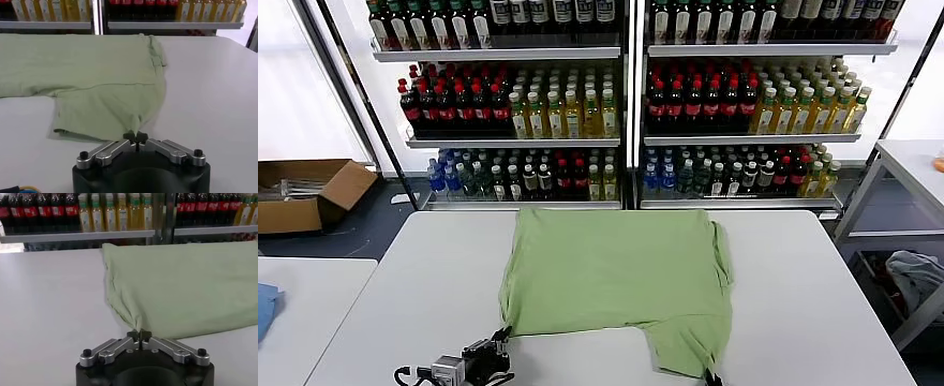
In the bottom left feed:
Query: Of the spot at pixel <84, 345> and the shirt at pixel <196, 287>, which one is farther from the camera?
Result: The shirt at pixel <196, 287>
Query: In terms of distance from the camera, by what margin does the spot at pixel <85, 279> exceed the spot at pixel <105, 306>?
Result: 3.0 inches
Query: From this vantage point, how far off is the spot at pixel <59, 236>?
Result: 38.5 inches
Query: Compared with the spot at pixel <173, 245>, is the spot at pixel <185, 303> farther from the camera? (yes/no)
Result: No
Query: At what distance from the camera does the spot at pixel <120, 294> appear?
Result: 12.2 inches
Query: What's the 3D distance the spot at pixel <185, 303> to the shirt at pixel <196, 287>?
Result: 2.5 inches
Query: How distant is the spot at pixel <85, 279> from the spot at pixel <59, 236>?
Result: 28.9 inches
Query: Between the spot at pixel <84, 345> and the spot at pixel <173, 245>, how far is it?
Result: 16.9 inches
